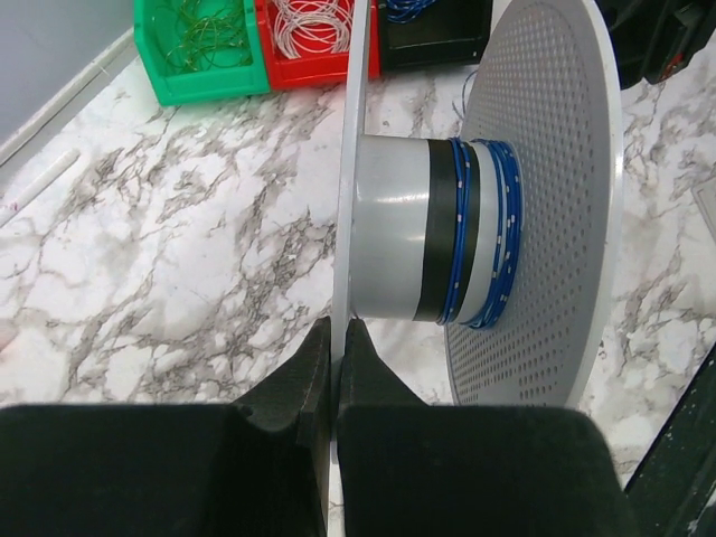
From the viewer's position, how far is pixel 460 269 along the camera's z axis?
0.164 metres

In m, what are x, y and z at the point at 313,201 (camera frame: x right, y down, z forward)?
(-0.052, -0.078, 0.478)

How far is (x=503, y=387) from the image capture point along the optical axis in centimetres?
16.0

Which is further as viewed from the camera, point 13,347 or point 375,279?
point 13,347

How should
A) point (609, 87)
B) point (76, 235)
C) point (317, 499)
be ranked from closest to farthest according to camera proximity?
1. point (317, 499)
2. point (609, 87)
3. point (76, 235)

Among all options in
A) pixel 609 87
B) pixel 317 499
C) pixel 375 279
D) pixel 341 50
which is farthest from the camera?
pixel 341 50

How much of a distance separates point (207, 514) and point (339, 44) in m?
0.552

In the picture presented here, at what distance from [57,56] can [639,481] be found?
755 mm

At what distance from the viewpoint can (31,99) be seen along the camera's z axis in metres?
0.489

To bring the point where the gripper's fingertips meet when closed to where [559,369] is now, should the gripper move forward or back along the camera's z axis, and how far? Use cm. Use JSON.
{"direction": "back", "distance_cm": 2.4}

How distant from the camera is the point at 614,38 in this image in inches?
9.51

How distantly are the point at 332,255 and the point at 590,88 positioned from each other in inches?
14.28

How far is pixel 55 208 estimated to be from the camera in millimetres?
476

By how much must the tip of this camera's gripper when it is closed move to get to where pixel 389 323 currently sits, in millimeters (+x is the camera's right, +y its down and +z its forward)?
(36, 32, 301)

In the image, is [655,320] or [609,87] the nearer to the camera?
[609,87]

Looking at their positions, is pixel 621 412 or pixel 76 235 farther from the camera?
pixel 76 235

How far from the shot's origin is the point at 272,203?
18.82 inches

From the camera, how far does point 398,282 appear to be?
0.168m

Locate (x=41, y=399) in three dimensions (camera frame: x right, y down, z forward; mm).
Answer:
(-321, 126, 434)

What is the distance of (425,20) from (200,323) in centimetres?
43.7

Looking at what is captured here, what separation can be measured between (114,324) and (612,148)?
1.558 ft

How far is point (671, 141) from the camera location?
49.4 cm

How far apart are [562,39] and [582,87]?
0.075ft

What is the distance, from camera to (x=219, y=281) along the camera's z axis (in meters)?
0.460

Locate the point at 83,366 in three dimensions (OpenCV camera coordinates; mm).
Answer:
(-283, 94, 441)

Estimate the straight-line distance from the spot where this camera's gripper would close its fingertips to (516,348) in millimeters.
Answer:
62

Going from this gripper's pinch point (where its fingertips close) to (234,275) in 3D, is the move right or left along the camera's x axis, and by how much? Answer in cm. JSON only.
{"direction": "left", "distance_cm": 12.7}
